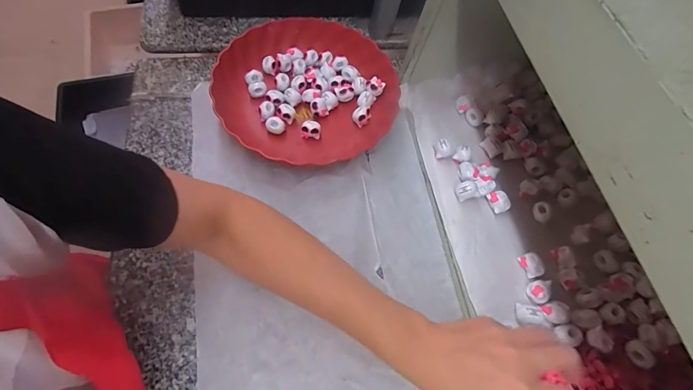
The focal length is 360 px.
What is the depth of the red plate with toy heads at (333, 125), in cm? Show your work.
Edge pixels: (209, 91), (400, 91)
True size ~ 26.5 cm
Size in pixels = 400 - 209 = 191 px
Depth = focal length * true size / size in pixels = 360 * 26.5 / 191 = 49.9 cm
